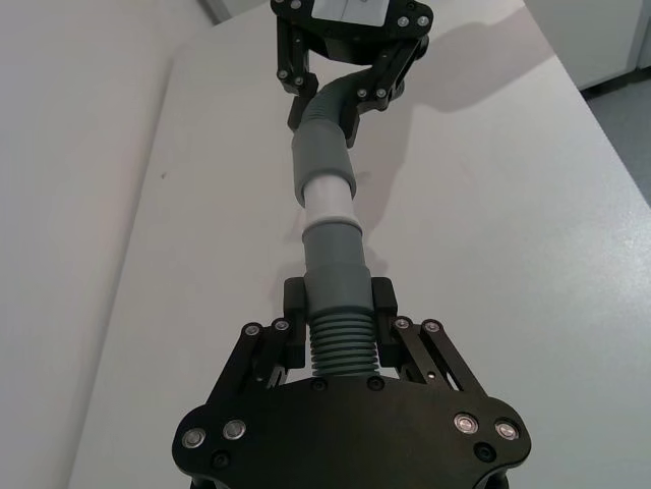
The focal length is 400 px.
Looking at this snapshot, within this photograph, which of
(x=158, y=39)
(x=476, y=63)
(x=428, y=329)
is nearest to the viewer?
(x=428, y=329)

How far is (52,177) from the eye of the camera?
437 mm

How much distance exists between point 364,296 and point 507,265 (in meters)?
0.21

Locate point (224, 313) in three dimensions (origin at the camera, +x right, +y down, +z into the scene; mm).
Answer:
(-93, 62, 371)

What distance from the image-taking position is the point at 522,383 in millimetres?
267

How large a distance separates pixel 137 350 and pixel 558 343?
1.150ft

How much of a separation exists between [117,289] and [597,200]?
0.50 m

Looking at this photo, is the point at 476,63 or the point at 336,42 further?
the point at 476,63

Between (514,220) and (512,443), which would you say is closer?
(512,443)

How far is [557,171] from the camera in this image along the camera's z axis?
1.115 feet

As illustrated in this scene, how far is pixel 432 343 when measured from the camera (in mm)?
138

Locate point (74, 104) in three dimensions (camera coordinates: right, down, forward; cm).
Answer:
(-30.7, -17.4, 48.7)

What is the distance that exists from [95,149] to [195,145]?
12.4cm

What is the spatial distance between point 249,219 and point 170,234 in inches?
3.92

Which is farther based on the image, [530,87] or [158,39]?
[158,39]

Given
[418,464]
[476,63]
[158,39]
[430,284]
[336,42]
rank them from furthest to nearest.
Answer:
[158,39]
[476,63]
[430,284]
[336,42]
[418,464]

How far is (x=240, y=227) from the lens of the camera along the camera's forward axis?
0.43 meters

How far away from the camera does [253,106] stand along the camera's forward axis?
55.7cm

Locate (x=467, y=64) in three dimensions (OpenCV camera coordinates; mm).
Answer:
(160, -202, 444)

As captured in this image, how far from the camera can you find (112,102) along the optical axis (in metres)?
0.55

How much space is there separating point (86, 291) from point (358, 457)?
0.44 meters

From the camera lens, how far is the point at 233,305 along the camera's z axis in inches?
14.70

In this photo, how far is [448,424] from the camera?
0.10 metres
